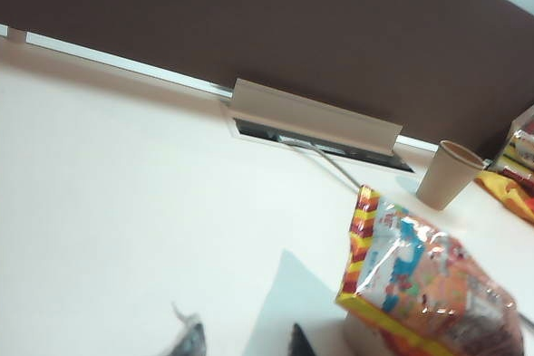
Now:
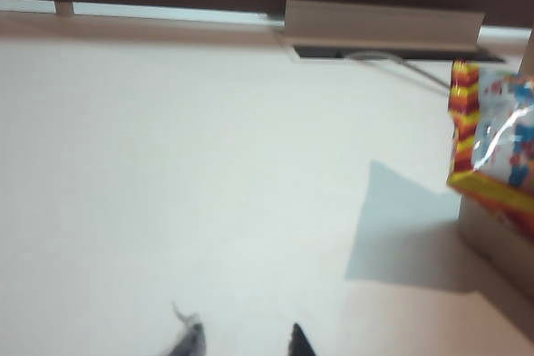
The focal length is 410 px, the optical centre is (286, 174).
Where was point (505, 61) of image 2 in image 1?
[412, 170]
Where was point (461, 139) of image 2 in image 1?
[353, 261]
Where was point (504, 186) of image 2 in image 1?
[378, 310]
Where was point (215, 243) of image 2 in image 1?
[122, 316]
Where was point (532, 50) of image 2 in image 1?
[434, 170]
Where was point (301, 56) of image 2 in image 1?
[241, 132]
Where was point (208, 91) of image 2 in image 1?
[146, 152]
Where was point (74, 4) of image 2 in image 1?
[29, 34]
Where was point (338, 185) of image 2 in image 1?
[249, 270]
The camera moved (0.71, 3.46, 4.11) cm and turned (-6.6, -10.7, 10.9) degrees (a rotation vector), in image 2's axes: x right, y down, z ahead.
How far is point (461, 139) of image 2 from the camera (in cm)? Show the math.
In image 1: (353, 261)
Lens distortion: small
Without the rotation = (353, 261) rotated by (6.6, 10.7, -10.9) degrees = (445, 194)
Shift in y = 194 - 139 = 55 px
Pixels from centre = 194 - 174 = 20 px
Depth = (focal length × move down - pixels from centre × move ahead) / shift = (410 × 3.46 - 20 × 4.11) / 55 = (1418.6 - 82.2) / 55 = 1336.4 / 55 = 24.3 cm
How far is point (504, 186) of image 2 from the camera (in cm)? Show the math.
In image 1: (378, 310)
Lens distortion: small
Without the rotation = (378, 310) rotated by (6.6, 10.7, -10.9) degrees = (480, 239)
Shift in y = 239 - 186 = 53 px
Pixels from centre = 239 - 174 = 65 px
Depth = (focal length × move down - pixels from centre × move ahead) / shift = (410 × 3.46 - 65 × 4.11) / 53 = (1418.6 - 267.15) / 53 = 1151.45 / 53 = 21.7 cm
